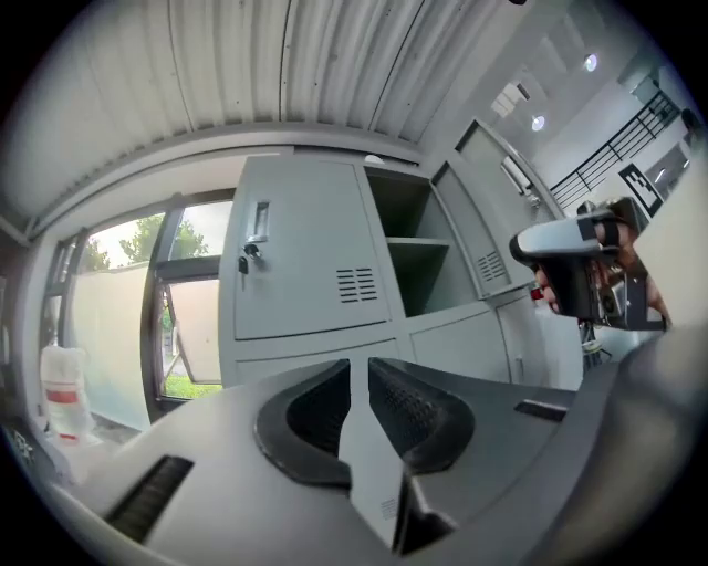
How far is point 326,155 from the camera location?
1.089m

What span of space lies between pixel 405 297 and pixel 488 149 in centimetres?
63.7

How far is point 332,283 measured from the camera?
285 mm

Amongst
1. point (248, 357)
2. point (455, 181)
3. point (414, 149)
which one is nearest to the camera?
point (248, 357)

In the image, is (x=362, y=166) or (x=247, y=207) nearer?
(x=247, y=207)

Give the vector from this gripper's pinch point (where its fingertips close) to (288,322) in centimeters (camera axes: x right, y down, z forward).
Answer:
(-11.3, 1.4, 13.5)

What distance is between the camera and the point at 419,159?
129.8 cm

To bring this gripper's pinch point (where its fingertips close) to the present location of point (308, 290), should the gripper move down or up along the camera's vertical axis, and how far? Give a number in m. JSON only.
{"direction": "up", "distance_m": 0.035}

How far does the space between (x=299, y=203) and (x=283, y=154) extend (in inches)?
40.53

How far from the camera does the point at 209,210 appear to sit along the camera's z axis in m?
1.021

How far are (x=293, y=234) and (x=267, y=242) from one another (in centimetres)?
5.1

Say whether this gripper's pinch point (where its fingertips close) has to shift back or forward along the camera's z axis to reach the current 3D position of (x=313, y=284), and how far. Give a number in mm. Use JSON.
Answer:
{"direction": "forward", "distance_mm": 166}

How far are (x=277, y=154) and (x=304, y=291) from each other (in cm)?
121.2

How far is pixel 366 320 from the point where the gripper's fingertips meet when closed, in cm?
16.9

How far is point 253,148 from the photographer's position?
0.909 m

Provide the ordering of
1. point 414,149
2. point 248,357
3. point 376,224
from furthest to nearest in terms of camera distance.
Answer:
point 414,149
point 376,224
point 248,357

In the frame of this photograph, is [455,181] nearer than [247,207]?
No

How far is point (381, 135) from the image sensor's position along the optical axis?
1.178m

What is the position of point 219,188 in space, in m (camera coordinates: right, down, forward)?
(-1.102, -0.736, 1.029)

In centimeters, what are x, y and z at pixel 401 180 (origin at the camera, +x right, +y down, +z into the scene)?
(14.7, -31.9, 48.5)

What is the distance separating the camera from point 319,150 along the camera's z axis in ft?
3.567

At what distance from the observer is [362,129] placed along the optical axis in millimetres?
1133

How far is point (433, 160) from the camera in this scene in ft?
4.128

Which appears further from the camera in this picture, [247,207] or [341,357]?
[247,207]

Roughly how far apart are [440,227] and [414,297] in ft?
1.046

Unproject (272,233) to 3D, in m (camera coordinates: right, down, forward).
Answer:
(-0.155, -0.085, 0.288)

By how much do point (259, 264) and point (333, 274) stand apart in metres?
0.130
